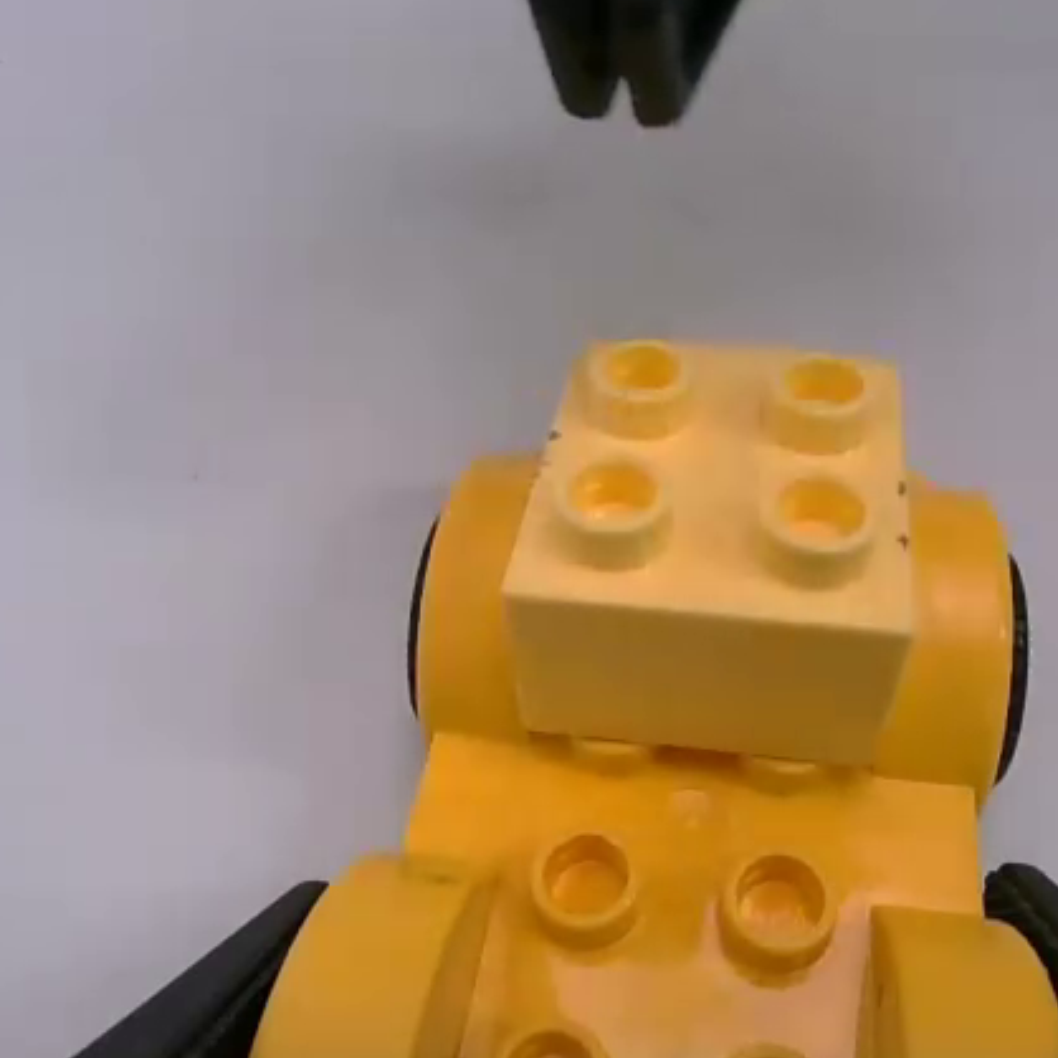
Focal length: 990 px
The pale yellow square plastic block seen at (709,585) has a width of 3.1 cm.
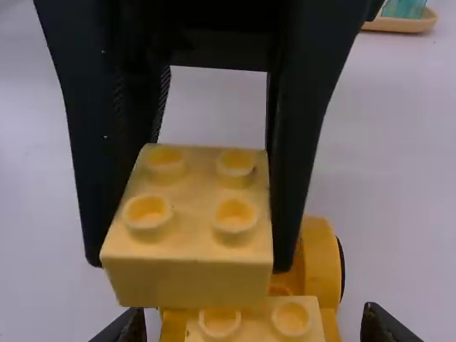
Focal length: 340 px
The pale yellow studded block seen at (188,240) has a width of 3.1 cm.
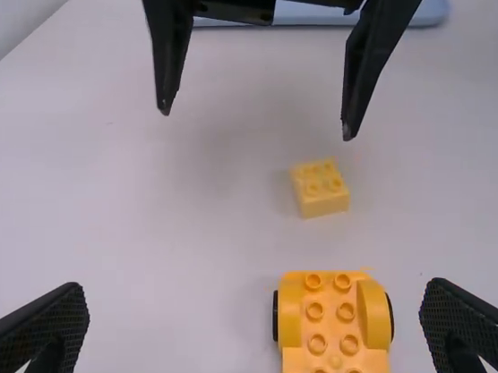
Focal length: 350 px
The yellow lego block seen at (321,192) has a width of 3.3 cm.
